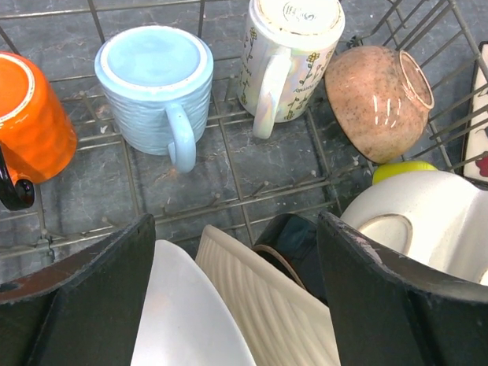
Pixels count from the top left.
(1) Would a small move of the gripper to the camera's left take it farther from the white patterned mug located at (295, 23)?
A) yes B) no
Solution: A)
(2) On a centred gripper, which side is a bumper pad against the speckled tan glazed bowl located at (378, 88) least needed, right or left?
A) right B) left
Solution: B)
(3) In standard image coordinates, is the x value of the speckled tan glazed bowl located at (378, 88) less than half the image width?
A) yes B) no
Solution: B)
